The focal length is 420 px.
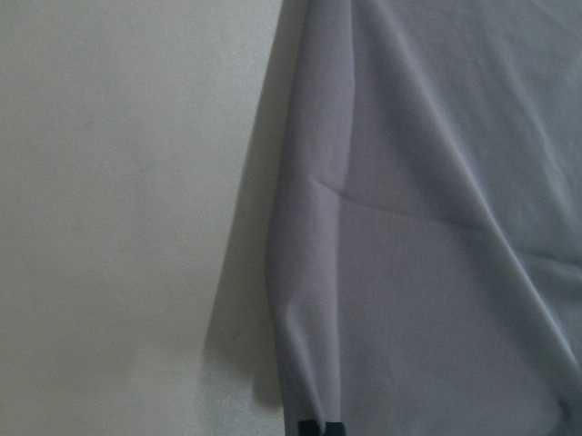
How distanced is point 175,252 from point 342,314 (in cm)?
8.2

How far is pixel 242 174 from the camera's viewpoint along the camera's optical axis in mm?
184

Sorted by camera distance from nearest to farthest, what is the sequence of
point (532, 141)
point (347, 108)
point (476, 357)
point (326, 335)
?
1. point (326, 335)
2. point (347, 108)
3. point (476, 357)
4. point (532, 141)

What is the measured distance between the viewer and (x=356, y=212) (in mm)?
205

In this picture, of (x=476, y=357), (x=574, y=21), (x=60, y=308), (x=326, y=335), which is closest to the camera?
(x=60, y=308)

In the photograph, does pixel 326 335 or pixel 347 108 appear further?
pixel 347 108

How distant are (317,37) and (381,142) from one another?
0.059 meters

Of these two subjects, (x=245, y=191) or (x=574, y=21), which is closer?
(x=245, y=191)

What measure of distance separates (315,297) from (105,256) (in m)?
0.084

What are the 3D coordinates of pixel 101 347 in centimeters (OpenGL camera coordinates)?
(-7.1, -4.7, -15.7)

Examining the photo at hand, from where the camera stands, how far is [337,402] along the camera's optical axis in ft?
0.572

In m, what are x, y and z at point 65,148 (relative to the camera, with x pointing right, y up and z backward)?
(-0.084, 0.027, -0.156)

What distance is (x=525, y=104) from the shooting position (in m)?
0.262

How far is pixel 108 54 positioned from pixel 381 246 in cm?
14.7

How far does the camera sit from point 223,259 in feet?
0.585

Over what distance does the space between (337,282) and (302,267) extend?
2.9cm

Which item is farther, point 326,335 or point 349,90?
point 349,90

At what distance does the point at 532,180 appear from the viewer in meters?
0.261

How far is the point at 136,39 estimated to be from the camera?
169 mm

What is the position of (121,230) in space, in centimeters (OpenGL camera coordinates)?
(-6.5, -0.4, -16.3)

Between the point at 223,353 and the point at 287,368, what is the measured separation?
30mm

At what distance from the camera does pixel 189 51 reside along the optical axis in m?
0.177

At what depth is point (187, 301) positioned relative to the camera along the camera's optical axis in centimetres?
17.1
